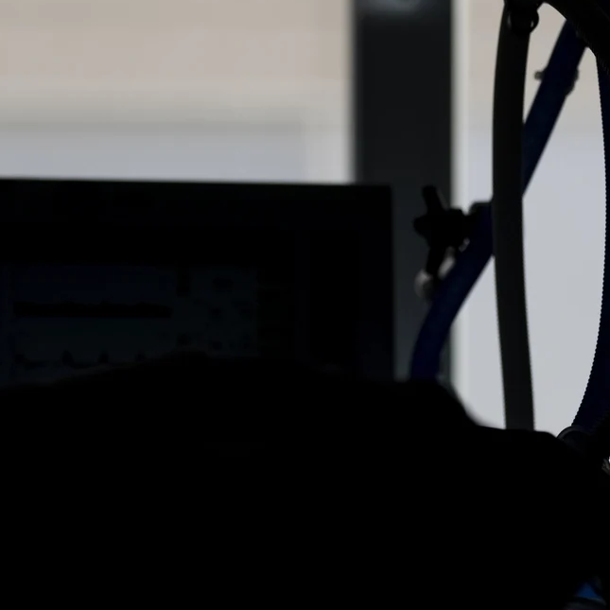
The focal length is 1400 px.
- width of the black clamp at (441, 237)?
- about 4.0 cm
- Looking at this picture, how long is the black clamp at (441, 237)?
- about 7.9 cm
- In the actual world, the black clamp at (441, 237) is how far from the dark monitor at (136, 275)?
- about 24.1 cm
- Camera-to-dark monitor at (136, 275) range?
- about 104.1 cm
